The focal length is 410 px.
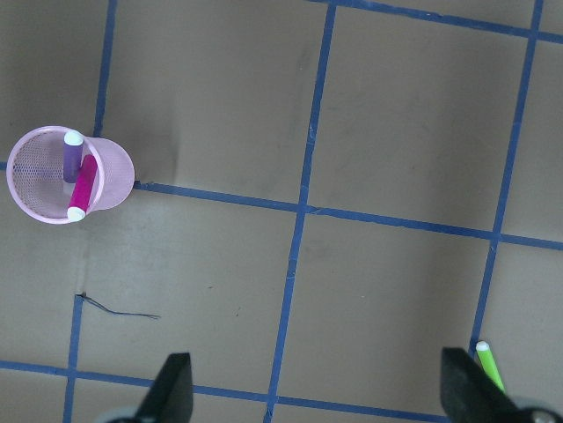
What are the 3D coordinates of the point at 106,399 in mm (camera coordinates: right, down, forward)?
(-219, 232, 504)

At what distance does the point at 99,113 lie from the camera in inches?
18.49

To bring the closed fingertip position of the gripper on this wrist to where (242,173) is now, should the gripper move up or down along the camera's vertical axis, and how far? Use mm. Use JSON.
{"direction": "up", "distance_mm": 103}

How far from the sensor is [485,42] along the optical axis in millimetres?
473

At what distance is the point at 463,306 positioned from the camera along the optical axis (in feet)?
1.654

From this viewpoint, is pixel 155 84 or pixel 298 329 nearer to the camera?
pixel 155 84

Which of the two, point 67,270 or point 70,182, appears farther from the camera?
point 67,270

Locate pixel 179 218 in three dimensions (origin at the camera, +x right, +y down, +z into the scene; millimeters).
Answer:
(-122, 8, 484)

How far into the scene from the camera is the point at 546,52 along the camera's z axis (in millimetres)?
476

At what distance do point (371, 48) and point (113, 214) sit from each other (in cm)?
35.7

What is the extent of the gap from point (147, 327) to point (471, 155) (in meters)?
0.440

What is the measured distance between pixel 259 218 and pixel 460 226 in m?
0.242

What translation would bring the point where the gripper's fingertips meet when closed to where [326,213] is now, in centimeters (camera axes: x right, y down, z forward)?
(4.0, -5.5, 32.8)

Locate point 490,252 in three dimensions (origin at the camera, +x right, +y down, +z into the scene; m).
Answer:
(0.252, 0.050, 0.498)

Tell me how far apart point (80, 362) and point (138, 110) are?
1.026 ft

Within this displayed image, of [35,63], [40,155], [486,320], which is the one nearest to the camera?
[40,155]

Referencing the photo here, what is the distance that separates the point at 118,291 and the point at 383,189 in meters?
0.340

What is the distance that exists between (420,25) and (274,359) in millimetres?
430

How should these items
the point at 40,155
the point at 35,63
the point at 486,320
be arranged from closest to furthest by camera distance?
1. the point at 40,155
2. the point at 35,63
3. the point at 486,320

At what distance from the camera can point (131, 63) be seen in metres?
0.465

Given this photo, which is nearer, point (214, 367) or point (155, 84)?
point (155, 84)

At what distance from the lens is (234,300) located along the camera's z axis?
0.496 m

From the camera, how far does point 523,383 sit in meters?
0.516

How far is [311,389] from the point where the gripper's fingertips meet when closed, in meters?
0.388

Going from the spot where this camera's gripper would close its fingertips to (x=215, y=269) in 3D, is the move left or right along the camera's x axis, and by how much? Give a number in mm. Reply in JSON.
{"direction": "left", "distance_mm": 93}

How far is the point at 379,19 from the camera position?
46.8cm

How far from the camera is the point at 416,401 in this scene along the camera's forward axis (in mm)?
515
